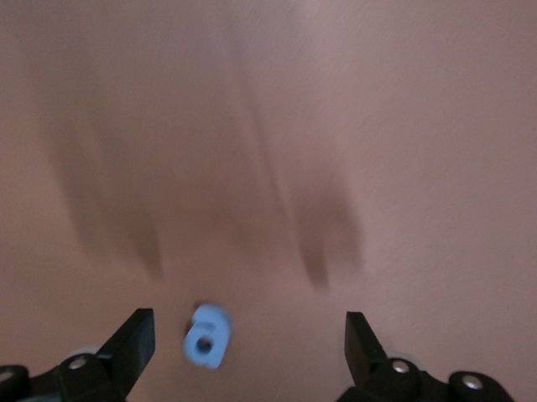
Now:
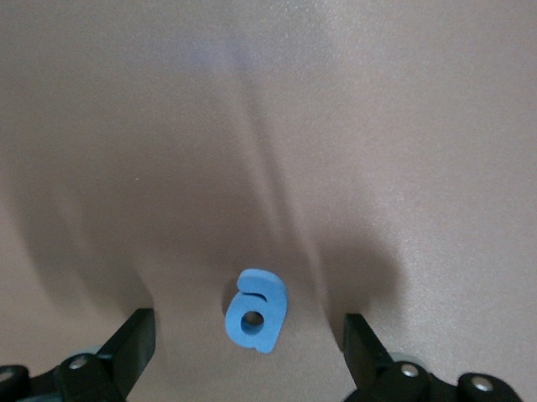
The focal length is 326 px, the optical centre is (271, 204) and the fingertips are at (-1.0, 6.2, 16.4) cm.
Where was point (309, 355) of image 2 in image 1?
[248, 370]
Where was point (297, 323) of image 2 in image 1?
[237, 346]
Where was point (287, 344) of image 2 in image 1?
[230, 362]
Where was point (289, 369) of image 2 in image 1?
[232, 381]
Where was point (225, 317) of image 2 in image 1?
[186, 341]
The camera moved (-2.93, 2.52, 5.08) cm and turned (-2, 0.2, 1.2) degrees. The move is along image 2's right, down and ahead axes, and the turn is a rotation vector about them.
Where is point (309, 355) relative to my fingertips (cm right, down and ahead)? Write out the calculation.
In image 1: (248, 370)
Lens distortion: small
Without the rotation = (248, 370) rotated by (2, -0.2, -1.2) degrees = (251, 356)
Parallax in x = 251 - 309 = -58 px
Pixels from centre = 251 - 271 = -20 px
Depth = (focal length * move right - pixels from centre * move ahead) / parallax = (326 * (-2.93) - (-20) * 5.08) / (-58) = (-955.18 - (-101.6)) / (-58) = -853.58 / (-58) = 14.7 cm
Right of the camera = (x - centre x) * depth / focal length = (309 - 271) * 14.7 / 326 = 1.7 cm
Down from the camera = (y - centre y) * depth / focal length = (355 - 204) * 14.7 / 326 = 6.8 cm
Offset = (right, down, depth) - fingertips = (1.7, 6.8, 14.7) - (-1.0, 6.2, 16.4) = (2.7, 0.6, -1.7) cm
Would closing now pinch that exact spot? maybe
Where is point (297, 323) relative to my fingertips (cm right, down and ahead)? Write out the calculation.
In image 1: (237, 346)
Lens distortion: small
Without the rotation = (237, 346) rotated by (2, -0.2, -1.2) degrees = (239, 333)
Parallax in x = 239 - 297 = -58 px
Pixels from centre = 239 - 271 = -32 px
Depth = (focal length * move right - pixels from centre * move ahead) / parallax = (326 * (-2.93) - (-32) * 5.08) / (-58) = (-955.18 - (-162.56)) / (-58) = -792.62 / (-58) = 13.7 cm
Right of the camera = (x - centre x) * depth / focal length = (297 - 271) * 13.7 / 326 = 1.1 cm
Down from the camera = (y - centre y) * depth / focal length = (323 - 204) * 13.7 / 326 = 5.0 cm
Offset = (right, down, depth) - fingertips = (1.1, 5.0, 13.7) - (-1.0, 6.2, 16.4) = (2.1, -1.2, -2.7) cm
Would closing now pinch that exact spot? maybe
